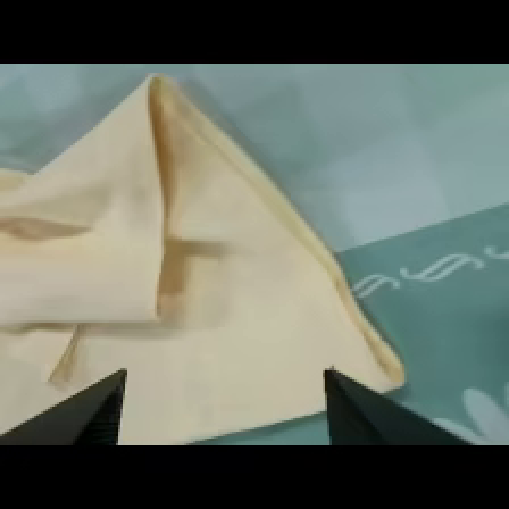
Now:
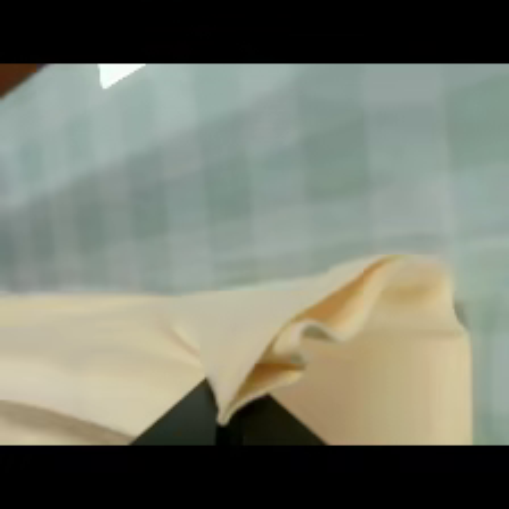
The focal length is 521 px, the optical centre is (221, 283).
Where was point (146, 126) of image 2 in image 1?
out of view
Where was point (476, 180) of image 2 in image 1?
out of view
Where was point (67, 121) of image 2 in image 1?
out of view
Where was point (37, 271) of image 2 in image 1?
out of view
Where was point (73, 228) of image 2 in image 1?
out of view
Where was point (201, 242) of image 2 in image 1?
out of view
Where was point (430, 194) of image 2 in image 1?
out of view
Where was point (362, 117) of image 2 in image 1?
out of view
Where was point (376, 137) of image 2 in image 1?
out of view
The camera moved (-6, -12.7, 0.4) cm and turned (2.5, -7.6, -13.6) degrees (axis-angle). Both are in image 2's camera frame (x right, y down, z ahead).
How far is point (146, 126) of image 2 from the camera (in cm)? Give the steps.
Match in image 1: out of view, so can't triangulate
Depth by eye ≈ 37.3 cm
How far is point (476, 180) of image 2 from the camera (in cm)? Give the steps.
Match in image 1: out of view, so can't triangulate
Depth by eye ≈ 23.1 cm
